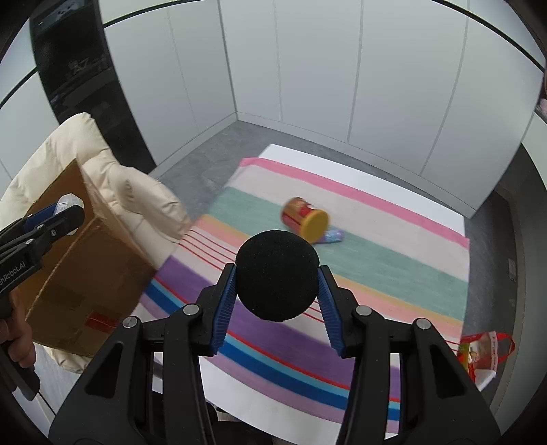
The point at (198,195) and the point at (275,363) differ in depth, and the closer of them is the point at (275,363).
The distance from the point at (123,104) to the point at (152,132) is 10.8 inches.
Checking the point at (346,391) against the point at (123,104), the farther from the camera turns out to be the point at (123,104).
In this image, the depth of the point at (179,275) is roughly 13.1 inches.
